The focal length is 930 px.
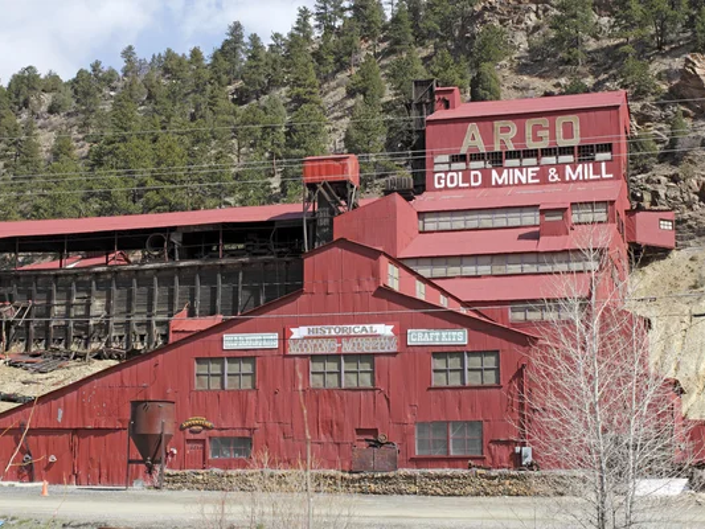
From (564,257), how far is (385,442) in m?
19.1

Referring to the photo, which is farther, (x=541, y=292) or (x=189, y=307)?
(x=189, y=307)

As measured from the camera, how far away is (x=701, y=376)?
4881 cm

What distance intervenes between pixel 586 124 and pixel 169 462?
3382 cm

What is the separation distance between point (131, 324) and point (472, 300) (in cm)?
2245

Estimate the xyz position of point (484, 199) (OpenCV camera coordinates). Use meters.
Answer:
(7.69, -3.81, 54.37)

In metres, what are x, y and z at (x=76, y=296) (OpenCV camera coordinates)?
(-17.69, 2.07, 59.75)

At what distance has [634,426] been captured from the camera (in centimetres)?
1869

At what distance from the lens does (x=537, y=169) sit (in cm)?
5657

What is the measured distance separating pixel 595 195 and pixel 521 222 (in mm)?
4742

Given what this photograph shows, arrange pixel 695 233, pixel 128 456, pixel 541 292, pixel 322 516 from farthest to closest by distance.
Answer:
pixel 695 233 > pixel 541 292 > pixel 128 456 > pixel 322 516

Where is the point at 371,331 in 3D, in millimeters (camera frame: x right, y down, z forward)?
(691, 2492, 34878)

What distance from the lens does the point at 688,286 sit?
201ft

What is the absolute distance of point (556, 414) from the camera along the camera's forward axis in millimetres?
31618

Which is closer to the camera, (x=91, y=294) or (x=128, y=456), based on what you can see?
(x=128, y=456)

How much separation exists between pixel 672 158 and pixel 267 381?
51766 millimetres

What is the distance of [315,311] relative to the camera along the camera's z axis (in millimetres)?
35558

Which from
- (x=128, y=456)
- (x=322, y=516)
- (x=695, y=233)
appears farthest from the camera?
(x=695, y=233)

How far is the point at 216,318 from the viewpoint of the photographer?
144 ft

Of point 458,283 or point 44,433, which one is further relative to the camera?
point 458,283

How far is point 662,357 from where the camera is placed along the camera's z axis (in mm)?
28502

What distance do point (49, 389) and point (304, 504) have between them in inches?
1398

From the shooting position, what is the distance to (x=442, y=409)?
3376cm
